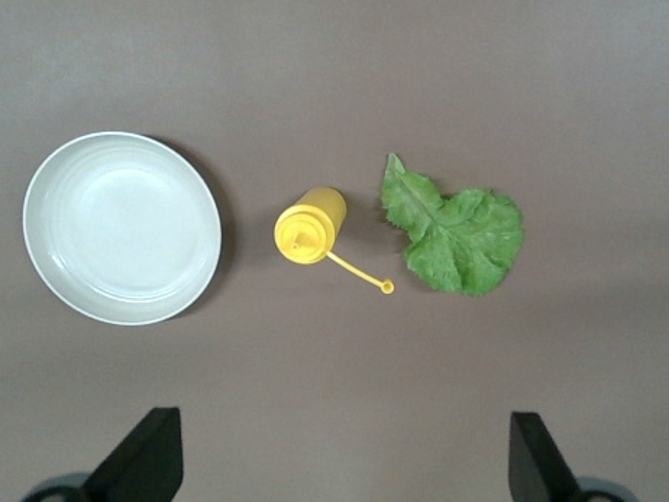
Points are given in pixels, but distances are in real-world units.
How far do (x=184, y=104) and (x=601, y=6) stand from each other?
1.373ft

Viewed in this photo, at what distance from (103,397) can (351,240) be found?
1.082 feet

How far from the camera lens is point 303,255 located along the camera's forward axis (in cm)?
43.6

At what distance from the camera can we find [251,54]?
54.7 cm

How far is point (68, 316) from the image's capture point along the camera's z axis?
0.63 m

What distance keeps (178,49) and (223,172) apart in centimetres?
12.7

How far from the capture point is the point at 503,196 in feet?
1.82

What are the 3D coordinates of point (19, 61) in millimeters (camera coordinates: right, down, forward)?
(-309, -188, 571)

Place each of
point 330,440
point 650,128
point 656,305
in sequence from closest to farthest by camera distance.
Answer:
1. point 650,128
2. point 656,305
3. point 330,440

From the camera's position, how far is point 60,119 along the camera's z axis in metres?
0.58

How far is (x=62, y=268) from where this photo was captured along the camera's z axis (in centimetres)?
60.6

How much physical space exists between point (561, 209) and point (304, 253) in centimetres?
28.4

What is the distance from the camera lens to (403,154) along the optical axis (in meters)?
0.56

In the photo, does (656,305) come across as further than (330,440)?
No

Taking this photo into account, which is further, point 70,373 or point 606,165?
point 70,373

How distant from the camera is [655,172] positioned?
53.5 cm

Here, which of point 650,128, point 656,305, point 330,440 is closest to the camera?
point 650,128

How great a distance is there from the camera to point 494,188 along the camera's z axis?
55.6 centimetres

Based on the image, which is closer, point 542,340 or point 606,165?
point 606,165

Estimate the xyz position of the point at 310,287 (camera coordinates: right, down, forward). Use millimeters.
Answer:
(-24, 38, 600)

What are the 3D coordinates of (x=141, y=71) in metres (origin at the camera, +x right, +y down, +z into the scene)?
(-0.189, -0.178, 0.561)

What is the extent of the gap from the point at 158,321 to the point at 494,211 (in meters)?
0.37

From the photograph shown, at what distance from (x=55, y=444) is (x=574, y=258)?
0.61 m
